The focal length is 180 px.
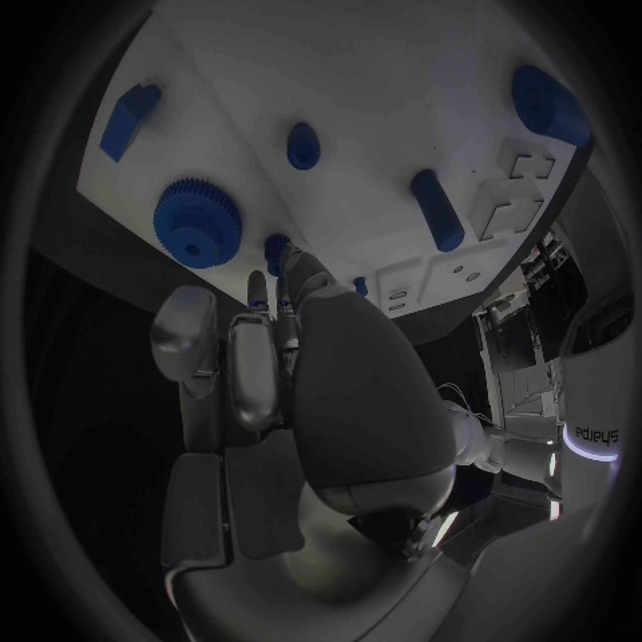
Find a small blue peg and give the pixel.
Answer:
[277, 254]

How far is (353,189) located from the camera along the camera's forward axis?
3.52 inches

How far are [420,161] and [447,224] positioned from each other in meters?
0.03

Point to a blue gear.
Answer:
(197, 224)

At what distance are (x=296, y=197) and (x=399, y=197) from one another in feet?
0.20

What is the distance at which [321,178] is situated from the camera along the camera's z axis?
8.3 cm

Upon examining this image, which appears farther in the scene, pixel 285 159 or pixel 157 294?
pixel 157 294

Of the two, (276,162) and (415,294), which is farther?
(415,294)

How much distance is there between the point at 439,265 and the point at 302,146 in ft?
0.61

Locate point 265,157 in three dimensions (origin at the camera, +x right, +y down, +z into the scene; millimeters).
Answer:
(-24, -61, 68)

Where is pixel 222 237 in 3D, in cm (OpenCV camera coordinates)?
(-6.4, -4.5, 10.7)

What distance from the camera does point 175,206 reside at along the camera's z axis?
78mm

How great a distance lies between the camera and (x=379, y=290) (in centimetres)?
22.0

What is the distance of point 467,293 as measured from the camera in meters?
0.27

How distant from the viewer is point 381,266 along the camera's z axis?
0.601 feet

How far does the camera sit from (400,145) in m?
0.07

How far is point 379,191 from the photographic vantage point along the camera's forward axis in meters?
0.09

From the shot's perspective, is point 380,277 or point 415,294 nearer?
point 380,277

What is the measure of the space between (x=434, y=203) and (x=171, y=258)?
0.20 metres
